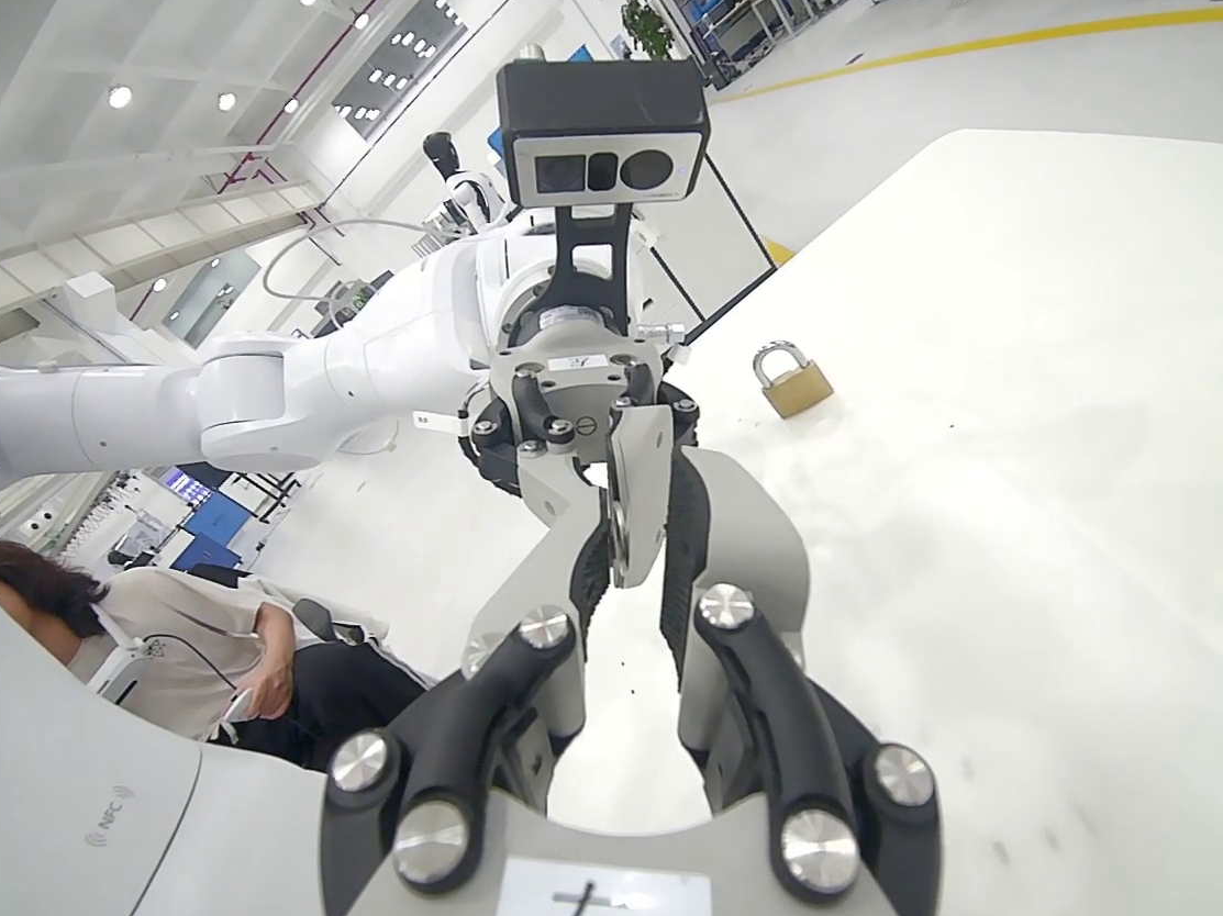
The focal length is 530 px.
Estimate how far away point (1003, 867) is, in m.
0.175
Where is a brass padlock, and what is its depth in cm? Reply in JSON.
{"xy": [797, 391], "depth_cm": 40.5}
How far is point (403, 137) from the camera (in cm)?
529.3
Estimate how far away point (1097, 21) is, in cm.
180.1
